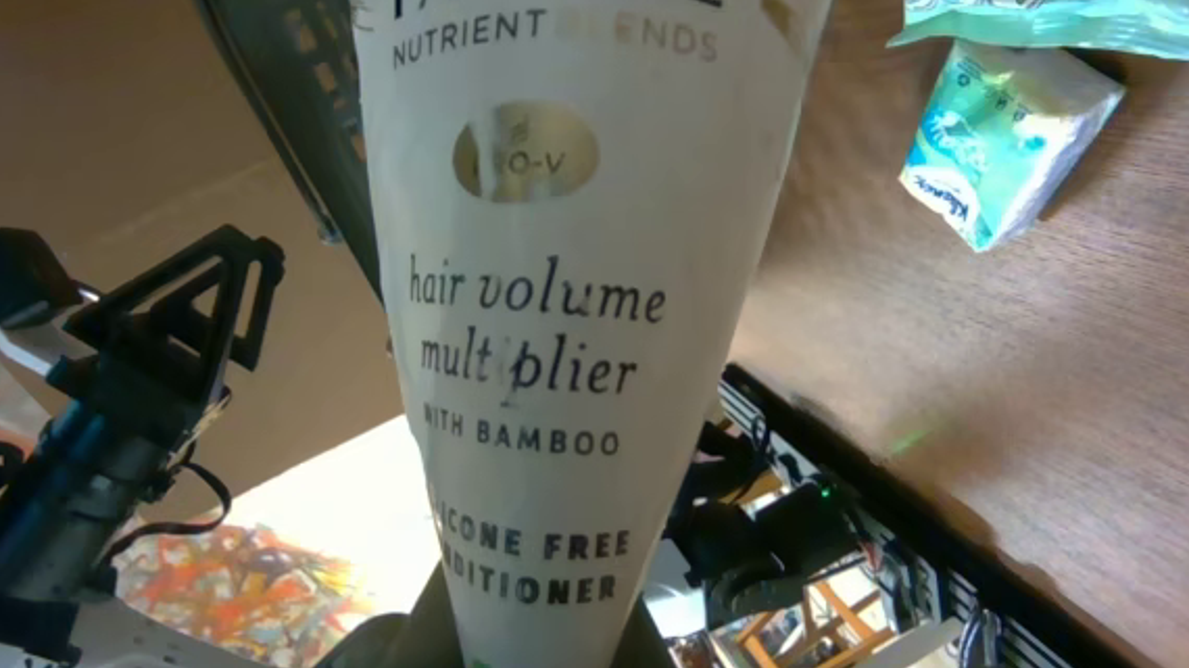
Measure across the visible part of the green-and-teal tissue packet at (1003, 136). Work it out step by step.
Real size ≈ 5.5 cm
Opposite edges: (934, 88), (1062, 178)
Size in pixels = √((1062 − 934)² + (178 − 88)²) = 156 px
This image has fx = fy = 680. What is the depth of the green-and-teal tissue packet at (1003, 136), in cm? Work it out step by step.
Distance from the camera = focal length × real size ÷ size in pixels = 680 × 5.5 ÷ 156 = 24.0 cm
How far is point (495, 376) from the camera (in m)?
0.062
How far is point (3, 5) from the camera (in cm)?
67.0
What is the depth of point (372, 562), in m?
2.844
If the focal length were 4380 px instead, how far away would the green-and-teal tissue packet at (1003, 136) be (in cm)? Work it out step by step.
Distance from the camera = focal length × real size ÷ size in pixels = 4380 × 5.5 ÷ 156 = 154.4 cm
